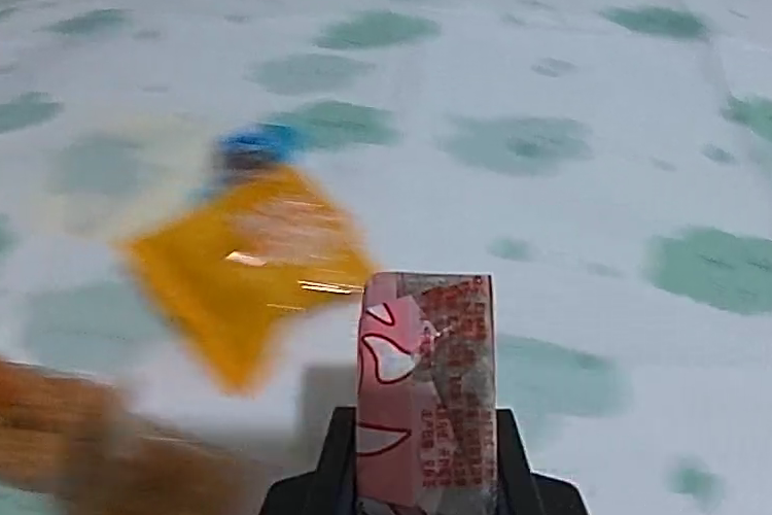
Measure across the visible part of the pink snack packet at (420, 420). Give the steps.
Real span ≈ 2.3 cm
Opposite edges: (357, 420), (494, 420)
Span in the image = 494 - 357 = 137 px
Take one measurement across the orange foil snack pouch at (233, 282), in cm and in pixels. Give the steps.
Real span ≈ 6.9 cm
Opposite edges: (179, 325), (335, 205)
Span in the image = √((335 - 179)² + (325 - 205)²) = 197 px
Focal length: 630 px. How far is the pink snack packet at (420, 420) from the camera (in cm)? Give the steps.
Distance from the camera = focal length × real span / span in the image = 630 × 2.3 / 137 = 10.6 cm
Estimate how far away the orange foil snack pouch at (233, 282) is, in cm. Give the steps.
Distance from the camera = focal length × real span / span in the image = 630 × 6.9 / 197 = 22.1 cm
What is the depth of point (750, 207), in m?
0.250
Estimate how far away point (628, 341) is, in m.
0.207
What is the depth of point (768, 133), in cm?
28.6
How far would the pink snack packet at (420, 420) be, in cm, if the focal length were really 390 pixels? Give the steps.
Distance from the camera = focal length × real span / span in the image = 390 × 2.3 / 137 = 6.5 cm
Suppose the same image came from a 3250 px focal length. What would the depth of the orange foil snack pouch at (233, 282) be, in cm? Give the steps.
Distance from the camera = focal length × real span / span in the image = 3250 × 6.9 / 197 = 113.8 cm
